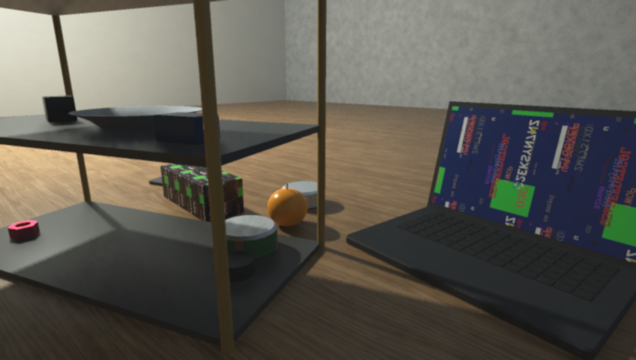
Q: In this photo, does the can at (x=251, y=235) lie less than 300 millimetres from the point the shot was taken from?
A: No
Q: Need the closer of the point at (x=390, y=230) and the point at (x=355, y=331) to the camera.
A: The point at (x=355, y=331), I think.
Q: How far off is the point at (x=171, y=235) from whoever took this picture?
A: Estimated at 565 millimetres.
Q: How far away from the viewer does the block at (x=180, y=127) sit?
A: 349 millimetres from the camera.
Q: how much further is the laptop at (x=527, y=220) than the plate at (x=128, y=121) from the cam
A: Roughly 129 millimetres farther from the camera.
